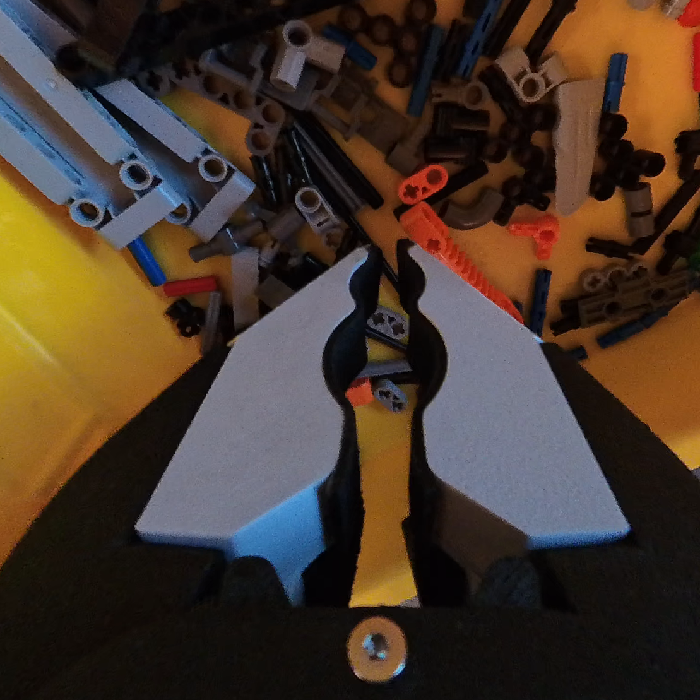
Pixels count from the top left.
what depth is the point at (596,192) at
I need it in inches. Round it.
around 6 inches
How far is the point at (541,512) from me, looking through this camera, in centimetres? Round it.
around 7 centimetres
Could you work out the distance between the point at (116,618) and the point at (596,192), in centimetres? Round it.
around 15 centimetres
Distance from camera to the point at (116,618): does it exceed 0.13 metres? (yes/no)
no
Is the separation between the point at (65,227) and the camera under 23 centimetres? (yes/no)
yes
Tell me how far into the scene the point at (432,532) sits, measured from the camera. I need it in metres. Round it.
around 0.08 metres
